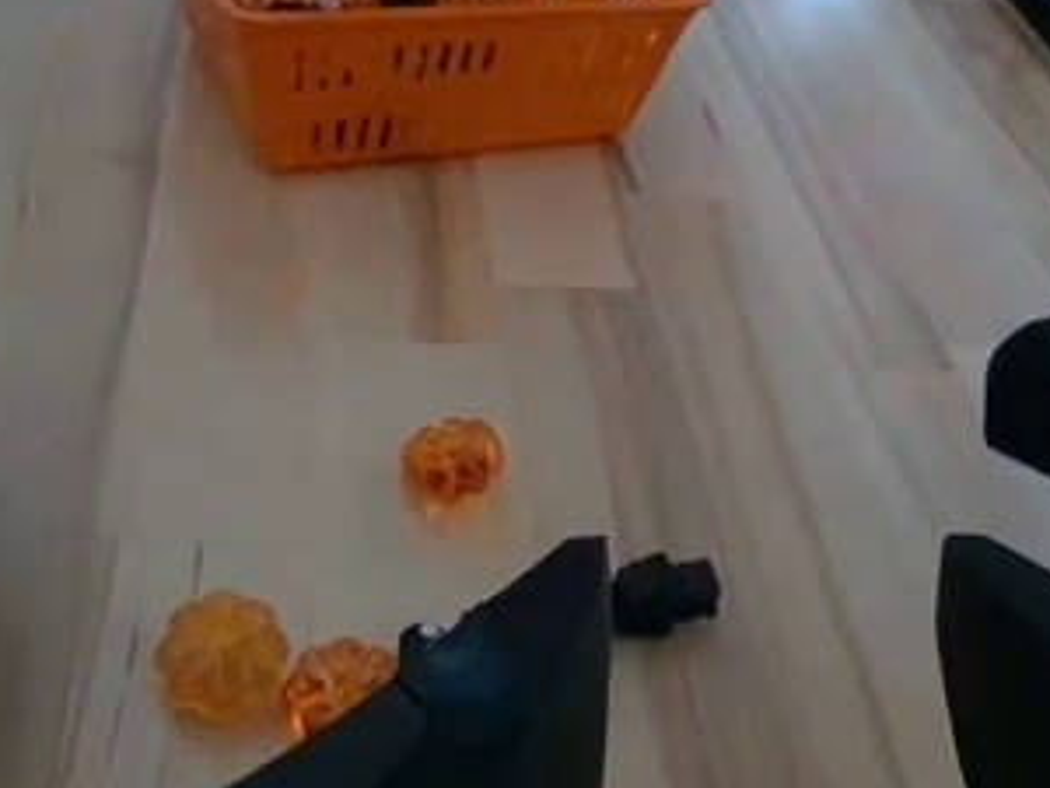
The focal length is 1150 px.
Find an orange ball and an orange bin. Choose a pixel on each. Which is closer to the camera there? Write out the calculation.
Orange ball: pixel (218, 660), depth ≈ 20.8 cm
Orange bin: pixel (523, 64), depth ≈ 34.6 cm
Depths: 20.8 < 34.6
Answer: orange ball
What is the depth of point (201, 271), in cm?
29.8
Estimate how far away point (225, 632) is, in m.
0.21
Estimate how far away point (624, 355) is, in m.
0.31
